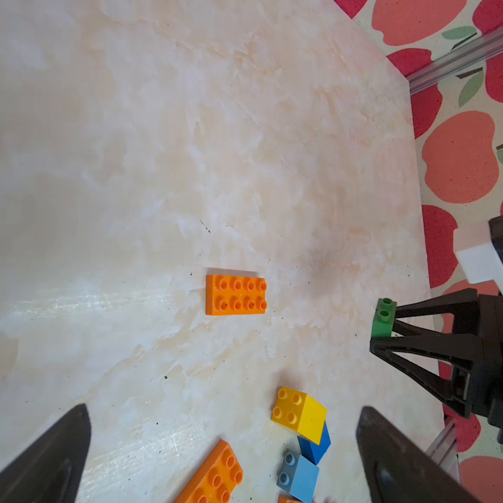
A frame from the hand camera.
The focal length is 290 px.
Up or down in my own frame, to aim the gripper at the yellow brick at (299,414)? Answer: Down.
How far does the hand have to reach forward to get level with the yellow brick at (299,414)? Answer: Around 11.2 cm.
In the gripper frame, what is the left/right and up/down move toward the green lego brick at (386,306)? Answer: Right by 14.6 cm / down by 6.8 cm.
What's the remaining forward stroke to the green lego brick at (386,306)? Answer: Around 15.0 cm.
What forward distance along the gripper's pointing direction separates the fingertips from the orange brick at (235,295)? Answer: Around 15.2 cm.
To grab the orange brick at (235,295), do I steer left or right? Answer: Right.
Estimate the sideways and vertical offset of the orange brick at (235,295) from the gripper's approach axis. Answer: Right by 1.1 cm / down by 5.8 cm.
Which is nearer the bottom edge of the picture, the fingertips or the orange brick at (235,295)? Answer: The fingertips.
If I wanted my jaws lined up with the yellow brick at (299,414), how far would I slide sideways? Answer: Right by 7.0 cm.
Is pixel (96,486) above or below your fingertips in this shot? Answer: Below.
